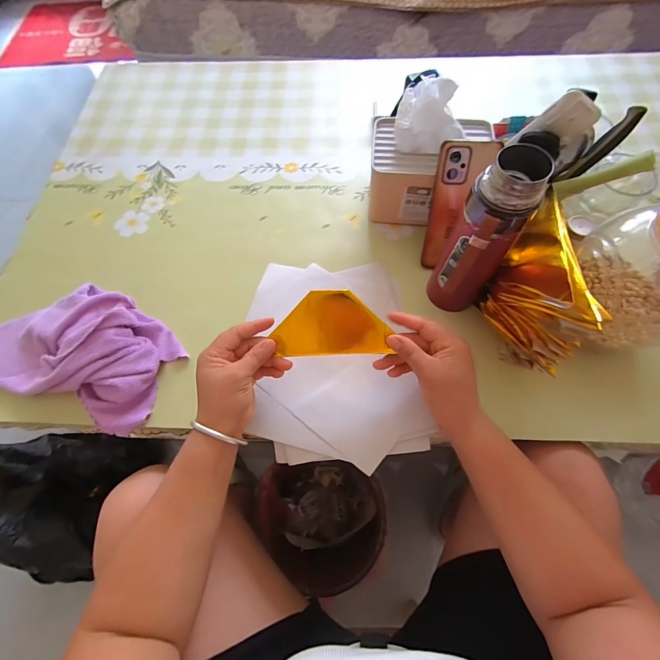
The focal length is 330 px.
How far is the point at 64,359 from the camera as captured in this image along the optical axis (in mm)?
402

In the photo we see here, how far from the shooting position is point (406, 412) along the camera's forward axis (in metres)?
0.41

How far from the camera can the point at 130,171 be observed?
0.60m

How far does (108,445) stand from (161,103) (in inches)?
28.44

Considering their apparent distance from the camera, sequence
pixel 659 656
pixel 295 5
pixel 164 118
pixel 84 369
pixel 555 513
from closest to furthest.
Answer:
pixel 659 656
pixel 555 513
pixel 84 369
pixel 164 118
pixel 295 5

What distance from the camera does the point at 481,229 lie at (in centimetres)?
31.0

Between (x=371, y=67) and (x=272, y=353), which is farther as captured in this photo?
(x=371, y=67)

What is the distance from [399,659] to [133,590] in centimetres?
24.1

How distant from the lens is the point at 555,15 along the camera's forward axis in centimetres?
92.6

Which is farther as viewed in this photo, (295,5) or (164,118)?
(295,5)

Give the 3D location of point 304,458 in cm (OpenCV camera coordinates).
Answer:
(-3.1, 15.6, 40.1)

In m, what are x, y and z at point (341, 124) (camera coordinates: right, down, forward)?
(0.021, -0.387, 0.620)

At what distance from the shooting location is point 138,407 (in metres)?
0.42

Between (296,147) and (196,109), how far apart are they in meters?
0.24

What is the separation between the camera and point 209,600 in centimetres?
36.6

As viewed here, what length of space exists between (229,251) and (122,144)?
1.128 ft

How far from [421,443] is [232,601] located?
0.28 meters

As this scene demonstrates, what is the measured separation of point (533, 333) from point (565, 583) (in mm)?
241

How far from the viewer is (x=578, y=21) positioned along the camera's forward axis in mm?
946

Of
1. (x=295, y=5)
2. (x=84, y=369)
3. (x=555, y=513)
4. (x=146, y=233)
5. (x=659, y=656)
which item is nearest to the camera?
(x=659, y=656)

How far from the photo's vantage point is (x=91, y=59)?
179.4 centimetres

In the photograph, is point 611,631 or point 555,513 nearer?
point 611,631

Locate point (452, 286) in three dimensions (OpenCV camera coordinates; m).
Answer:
(0.145, -0.052, 0.389)
